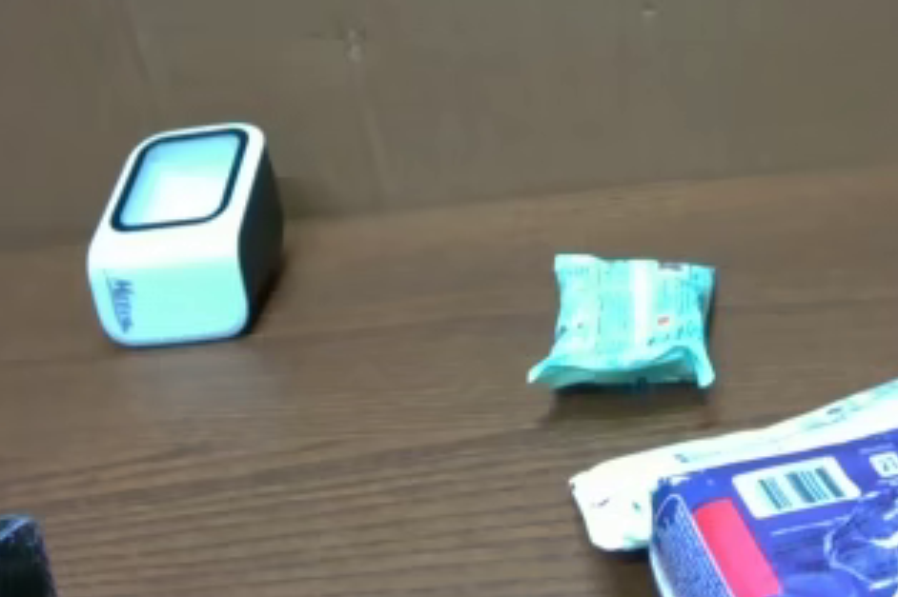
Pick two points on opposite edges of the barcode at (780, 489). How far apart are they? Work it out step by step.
Physical span ≈ 3.1 cm
Edges: (744, 497), (845, 476)
Span in the image = √((845 - 744)² + (497 - 476)²) = 103 px
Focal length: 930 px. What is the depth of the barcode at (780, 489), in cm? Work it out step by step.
Distance from the camera = focal length × physical span / span in the image = 930 × 3.1 / 103 = 28.0 cm
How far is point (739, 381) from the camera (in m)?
0.419
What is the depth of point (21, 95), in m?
0.662
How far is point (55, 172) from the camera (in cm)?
68.5
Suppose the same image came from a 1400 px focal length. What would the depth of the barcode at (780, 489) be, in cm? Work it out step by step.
Distance from the camera = focal length × physical span / span in the image = 1400 × 3.1 / 103 = 42.1 cm
